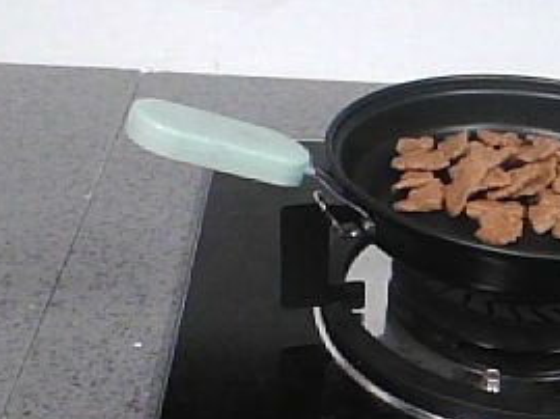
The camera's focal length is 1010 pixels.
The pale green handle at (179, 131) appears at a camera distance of 13.4 in.
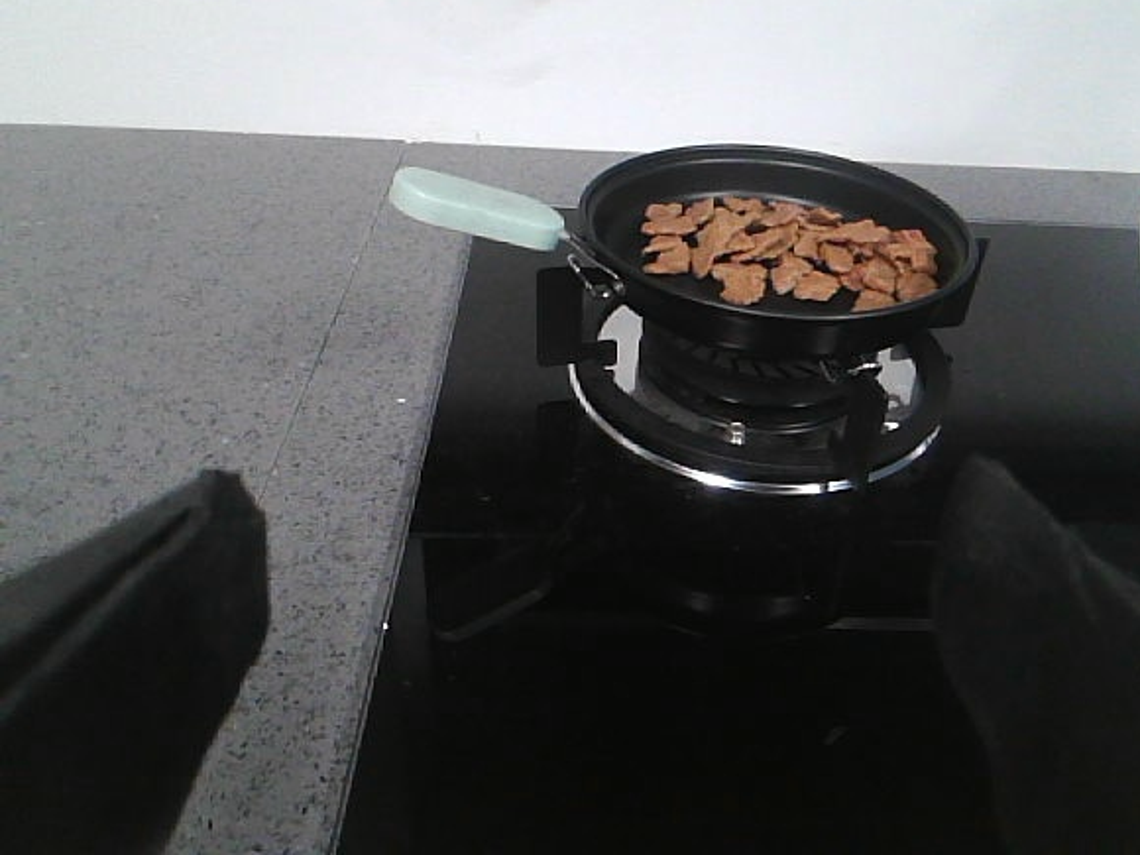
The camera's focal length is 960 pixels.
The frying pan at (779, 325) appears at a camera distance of 13.6 in.
